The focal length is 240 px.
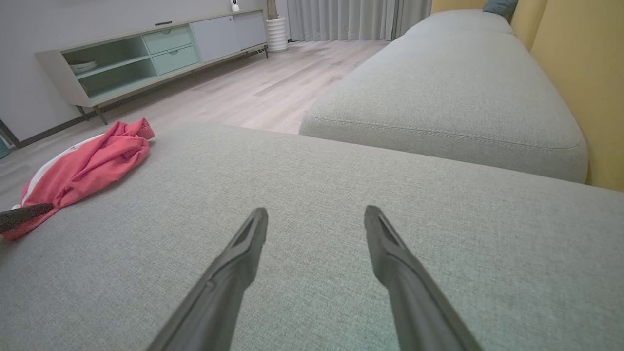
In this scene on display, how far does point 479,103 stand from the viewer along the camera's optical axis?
453 millimetres

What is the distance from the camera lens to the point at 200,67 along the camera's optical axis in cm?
218.9

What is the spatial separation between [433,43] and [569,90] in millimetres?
520

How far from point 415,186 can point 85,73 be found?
2228 millimetres

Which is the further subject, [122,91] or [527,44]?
[122,91]

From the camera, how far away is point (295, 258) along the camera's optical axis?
0.644ft

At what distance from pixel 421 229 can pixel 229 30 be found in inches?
112.93

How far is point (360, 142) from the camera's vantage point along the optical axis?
1.671 ft

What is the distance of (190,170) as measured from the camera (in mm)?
332

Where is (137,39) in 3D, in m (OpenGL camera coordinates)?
(-1.305, 1.169, -1.732)

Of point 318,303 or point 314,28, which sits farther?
point 314,28

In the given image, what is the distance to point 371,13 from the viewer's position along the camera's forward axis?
3.075 metres

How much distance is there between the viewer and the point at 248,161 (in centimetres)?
33.3

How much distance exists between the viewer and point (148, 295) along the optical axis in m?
0.189

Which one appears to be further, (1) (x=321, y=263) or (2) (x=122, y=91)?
(2) (x=122, y=91)

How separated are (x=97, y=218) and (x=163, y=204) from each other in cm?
8.1

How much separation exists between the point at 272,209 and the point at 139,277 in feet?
0.424

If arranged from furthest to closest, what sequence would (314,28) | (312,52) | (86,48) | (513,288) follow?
1. (314,28)
2. (312,52)
3. (86,48)
4. (513,288)

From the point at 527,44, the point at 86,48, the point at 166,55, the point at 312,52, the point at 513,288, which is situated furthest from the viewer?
the point at 312,52

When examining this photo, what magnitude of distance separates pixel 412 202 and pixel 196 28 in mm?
2584

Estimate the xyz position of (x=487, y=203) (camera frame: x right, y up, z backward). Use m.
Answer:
(0.167, -0.008, -0.225)

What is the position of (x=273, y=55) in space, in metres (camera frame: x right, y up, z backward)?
(-0.489, 1.781, -3.027)

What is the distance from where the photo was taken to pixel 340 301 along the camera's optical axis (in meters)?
0.165
